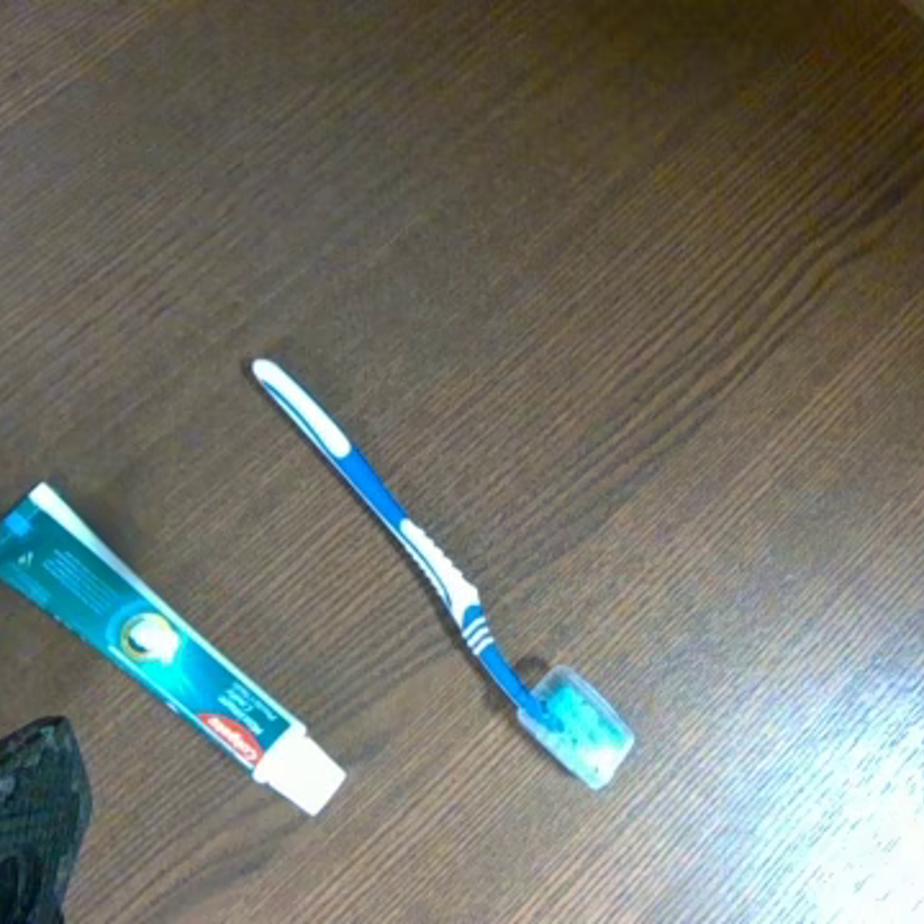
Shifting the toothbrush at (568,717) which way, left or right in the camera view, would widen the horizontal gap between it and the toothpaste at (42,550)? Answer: right
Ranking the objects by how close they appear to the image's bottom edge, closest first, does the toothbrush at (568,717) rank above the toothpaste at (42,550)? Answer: yes
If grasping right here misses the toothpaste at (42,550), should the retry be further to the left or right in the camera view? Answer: left
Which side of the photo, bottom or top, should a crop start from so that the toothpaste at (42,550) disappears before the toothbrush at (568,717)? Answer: top
